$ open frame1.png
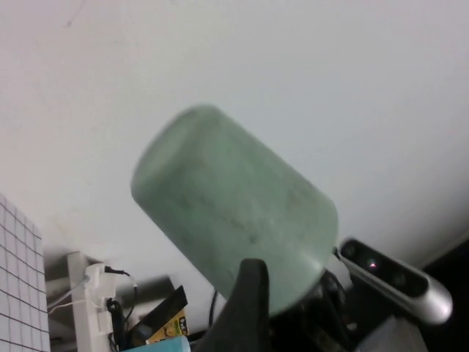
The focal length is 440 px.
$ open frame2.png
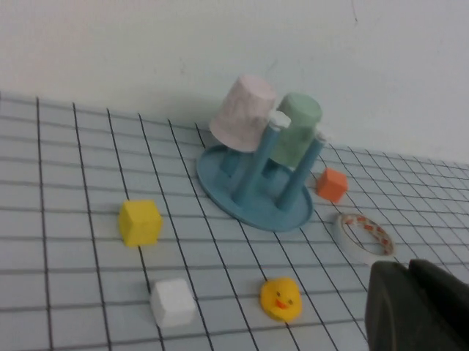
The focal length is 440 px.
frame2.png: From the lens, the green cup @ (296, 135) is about sixty-three centimetres away.
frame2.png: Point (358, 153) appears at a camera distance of ninety-four centimetres.
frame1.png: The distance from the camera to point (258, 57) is sixty-nine centimetres.
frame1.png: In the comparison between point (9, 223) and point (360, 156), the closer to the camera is point (9, 223).
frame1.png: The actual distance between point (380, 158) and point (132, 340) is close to one hundred six centimetres.
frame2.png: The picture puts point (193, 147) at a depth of seventy-four centimetres.
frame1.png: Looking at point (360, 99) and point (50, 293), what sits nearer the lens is point (360, 99).
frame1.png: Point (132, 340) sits one hundred fifty-nine centimetres from the camera.
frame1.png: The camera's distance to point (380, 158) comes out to one hundred twenty centimetres.
